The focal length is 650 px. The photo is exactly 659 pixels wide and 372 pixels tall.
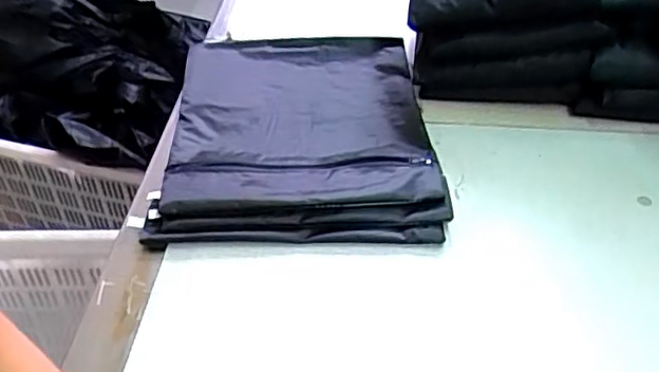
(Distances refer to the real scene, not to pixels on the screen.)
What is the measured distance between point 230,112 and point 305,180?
152 mm

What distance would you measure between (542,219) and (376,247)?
16.8cm

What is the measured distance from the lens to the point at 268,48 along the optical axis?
0.829 m

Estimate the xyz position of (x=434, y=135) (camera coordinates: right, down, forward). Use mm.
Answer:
(116, -55, 712)

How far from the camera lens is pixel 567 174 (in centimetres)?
66.3

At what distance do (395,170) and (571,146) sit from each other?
0.686 ft

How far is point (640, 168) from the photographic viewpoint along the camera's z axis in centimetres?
68.0

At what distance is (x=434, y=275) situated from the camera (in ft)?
1.893

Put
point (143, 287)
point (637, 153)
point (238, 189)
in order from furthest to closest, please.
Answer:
point (637, 153), point (238, 189), point (143, 287)

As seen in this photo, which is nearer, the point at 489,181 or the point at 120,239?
the point at 120,239

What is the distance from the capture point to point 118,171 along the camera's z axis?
1.284 m

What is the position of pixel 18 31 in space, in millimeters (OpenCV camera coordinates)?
(-699, -348, 1454)

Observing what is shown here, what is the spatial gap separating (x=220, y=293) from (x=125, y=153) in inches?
30.09

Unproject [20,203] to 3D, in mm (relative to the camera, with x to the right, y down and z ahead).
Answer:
(-713, 40, 1494)

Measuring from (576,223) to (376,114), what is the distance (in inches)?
9.78

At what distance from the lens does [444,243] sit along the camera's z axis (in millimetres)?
589

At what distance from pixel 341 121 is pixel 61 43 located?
101.5 centimetres

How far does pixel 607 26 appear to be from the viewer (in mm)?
729

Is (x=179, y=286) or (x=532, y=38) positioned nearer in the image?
(x=179, y=286)

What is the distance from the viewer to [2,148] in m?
1.363

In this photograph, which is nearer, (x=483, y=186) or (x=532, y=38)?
(x=483, y=186)

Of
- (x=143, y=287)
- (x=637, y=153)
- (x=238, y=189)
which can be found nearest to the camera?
(x=143, y=287)

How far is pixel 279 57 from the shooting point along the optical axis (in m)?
0.820
